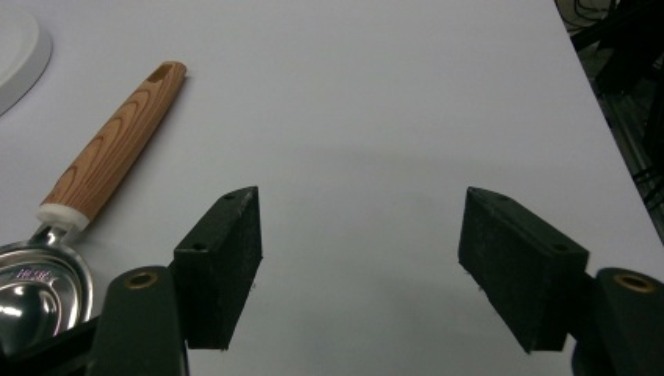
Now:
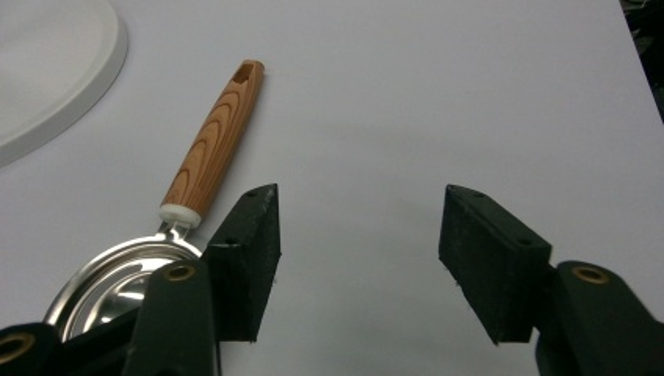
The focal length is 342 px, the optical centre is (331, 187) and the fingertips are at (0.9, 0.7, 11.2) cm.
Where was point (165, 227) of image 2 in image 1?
[45, 231]
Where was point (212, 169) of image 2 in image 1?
[105, 167]
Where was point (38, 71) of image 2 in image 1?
out of view
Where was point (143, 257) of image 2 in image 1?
[14, 265]
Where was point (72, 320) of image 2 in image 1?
out of view
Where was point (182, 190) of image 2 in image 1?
[65, 188]
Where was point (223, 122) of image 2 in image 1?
[126, 120]
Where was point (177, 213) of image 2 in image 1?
[58, 214]
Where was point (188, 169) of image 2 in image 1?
[77, 167]
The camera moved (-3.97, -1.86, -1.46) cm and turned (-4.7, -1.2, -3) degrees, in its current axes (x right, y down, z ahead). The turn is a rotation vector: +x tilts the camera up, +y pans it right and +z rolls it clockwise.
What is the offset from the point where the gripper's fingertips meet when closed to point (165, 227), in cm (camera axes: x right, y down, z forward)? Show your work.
Same point in image 1: (45, 231)
Lens distortion: small
With the camera's turn undone = (45, 231) rotated by (4.7, 1.2, 3) degrees = (57, 188)
Parallax in x = 57 - 165 = -108 px
Pixels from centre = 57 - 331 = -274 px
Depth = (focal length × move right - pixels from centre × move ahead) / parallax = (342 × (-3.97) - (-274) × (-1.46)) / (-108) = (-1357.74 - 400.04) / (-108) = -1757.78 / (-108) = 16.3 cm
Right of the camera = (x - centre x) × depth / focal length = (165 - 331) × 16.3 / 342 = -7.9 cm
Down from the camera = (y - centre y) × depth / focal length = (227 - 187) × 16.3 / 342 = 1.9 cm
From the fingertips = (right, down, depth) - fingertips = (-7.9, 1.9, 16.3) - (0.9, 0.7, 11.2) = (-8.8, 1.2, 5.1) cm
Would the fingertips close on that exact spot? no
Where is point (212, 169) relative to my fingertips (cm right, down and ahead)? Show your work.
Same point in image 1: (105, 167)
Lens distortion: small
With the camera's turn undone = (105, 167) rotated by (4.7, 1.2, 3) degrees = (115, 128)
Parallax in x = 115 - 212 = -97 px
Pixels from centre = 115 - 331 = -216 px
Depth = (focal length × move right - pixels from centre × move ahead) / parallax = (342 × (-3.97) - (-216) × (-1.46)) / (-97) = (-1357.74 - 315.36) / (-97) = -1673.1 / (-97) = 17.2 cm
Right of the camera = (x - centre x) × depth / focal length = (212 - 331) × 17.2 / 342 = -6.0 cm
Down from the camera = (y - centre y) × depth / focal length = (169 - 187) × 17.2 / 342 = -0.9 cm
From the fingertips = (right, down, depth) - fingertips = (-6.0, -0.9, 17.2) - (0.9, 0.7, 11.2) = (-6.9, -1.6, 6.0) cm
Would the fingertips close on that exact spot? no
